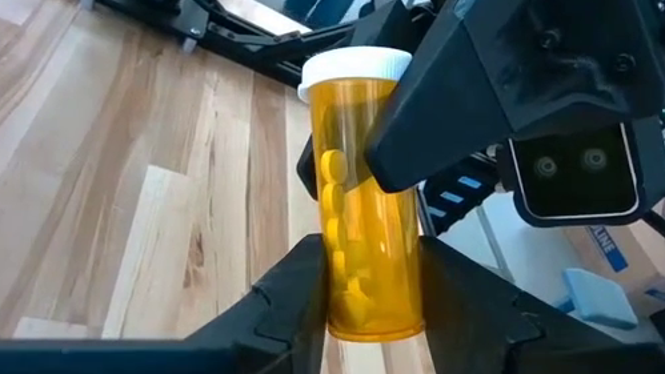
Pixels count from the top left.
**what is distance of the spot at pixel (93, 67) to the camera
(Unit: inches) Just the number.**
15.6

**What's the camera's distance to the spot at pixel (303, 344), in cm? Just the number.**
6.2

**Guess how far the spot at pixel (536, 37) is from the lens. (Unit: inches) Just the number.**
4.4

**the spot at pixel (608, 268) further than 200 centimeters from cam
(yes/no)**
yes

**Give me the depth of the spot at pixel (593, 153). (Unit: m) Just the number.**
0.142

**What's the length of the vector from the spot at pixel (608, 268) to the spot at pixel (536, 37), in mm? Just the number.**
3057

